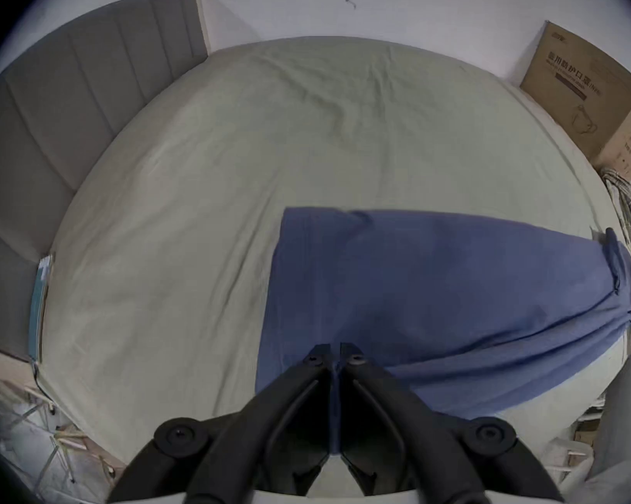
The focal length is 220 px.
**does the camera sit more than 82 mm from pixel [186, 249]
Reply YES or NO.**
YES

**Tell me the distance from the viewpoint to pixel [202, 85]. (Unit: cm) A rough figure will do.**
roughly 36 cm

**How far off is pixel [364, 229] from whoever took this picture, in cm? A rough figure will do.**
roughly 17 cm

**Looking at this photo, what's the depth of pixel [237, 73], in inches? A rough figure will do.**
roughly 15 in

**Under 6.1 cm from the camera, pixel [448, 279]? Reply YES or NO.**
NO

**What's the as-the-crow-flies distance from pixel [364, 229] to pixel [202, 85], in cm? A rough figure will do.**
roughly 51 cm

